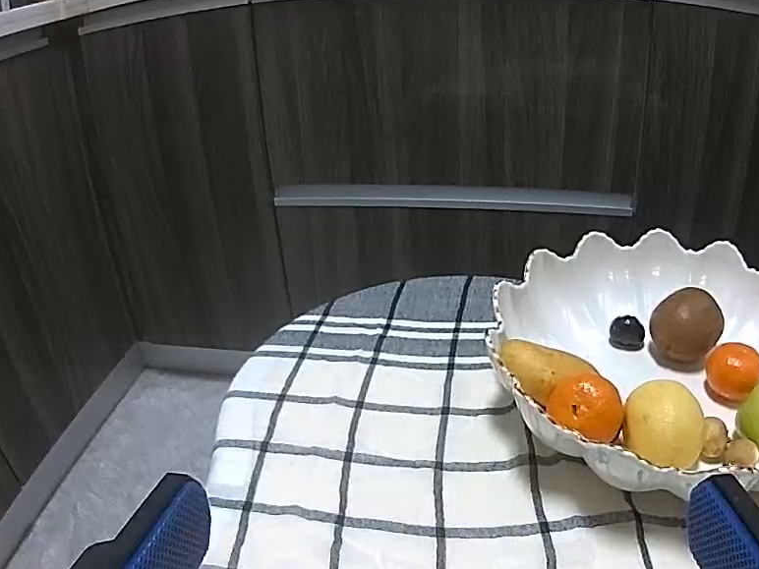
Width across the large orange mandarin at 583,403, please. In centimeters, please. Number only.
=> 4.8
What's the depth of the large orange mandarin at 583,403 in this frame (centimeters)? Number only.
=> 35.2
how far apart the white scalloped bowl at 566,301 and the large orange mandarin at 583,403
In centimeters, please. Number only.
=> 15.8
